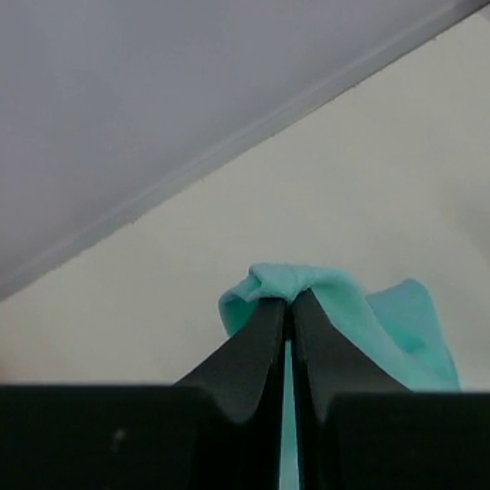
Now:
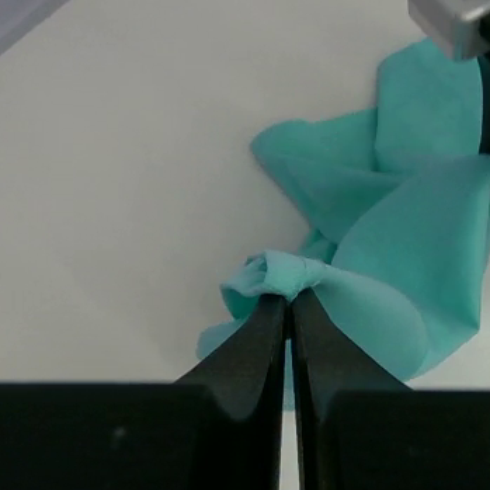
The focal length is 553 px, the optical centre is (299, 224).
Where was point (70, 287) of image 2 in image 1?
hidden
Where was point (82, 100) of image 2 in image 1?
[287, 220]
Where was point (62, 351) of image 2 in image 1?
hidden
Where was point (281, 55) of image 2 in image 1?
[478, 214]
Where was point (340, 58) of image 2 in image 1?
out of view
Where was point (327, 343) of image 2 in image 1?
on the gripper
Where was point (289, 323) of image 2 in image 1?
on the gripper
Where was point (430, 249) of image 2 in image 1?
out of view
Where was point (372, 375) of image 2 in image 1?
on the gripper
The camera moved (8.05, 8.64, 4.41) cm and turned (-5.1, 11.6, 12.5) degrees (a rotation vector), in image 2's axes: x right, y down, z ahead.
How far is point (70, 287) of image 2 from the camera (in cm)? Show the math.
Match in image 1: hidden, so can't triangulate
Depth by eye ~ 51.0 cm
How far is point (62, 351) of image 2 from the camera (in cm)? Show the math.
Match in image 1: hidden, so can't triangulate
Depth by eye ~ 49.0 cm
